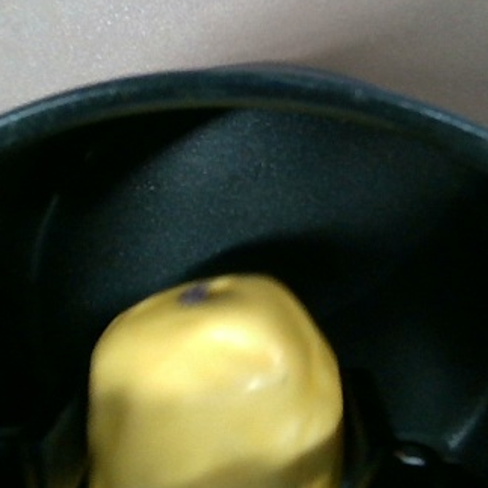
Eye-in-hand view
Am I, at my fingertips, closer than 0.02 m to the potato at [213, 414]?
no
